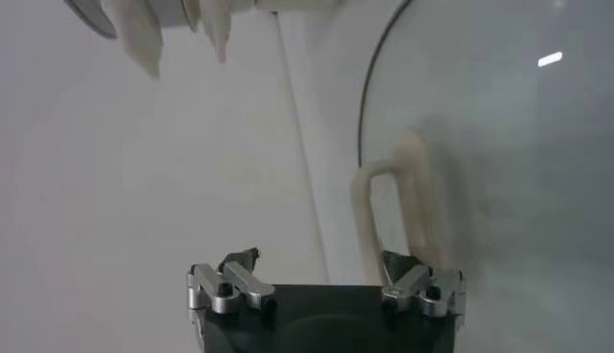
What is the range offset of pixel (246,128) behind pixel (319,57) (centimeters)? 16
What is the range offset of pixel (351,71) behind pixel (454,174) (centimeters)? 11
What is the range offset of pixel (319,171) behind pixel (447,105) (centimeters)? 30
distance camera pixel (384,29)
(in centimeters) 26
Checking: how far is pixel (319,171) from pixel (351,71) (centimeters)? 21
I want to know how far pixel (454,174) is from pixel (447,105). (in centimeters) 5
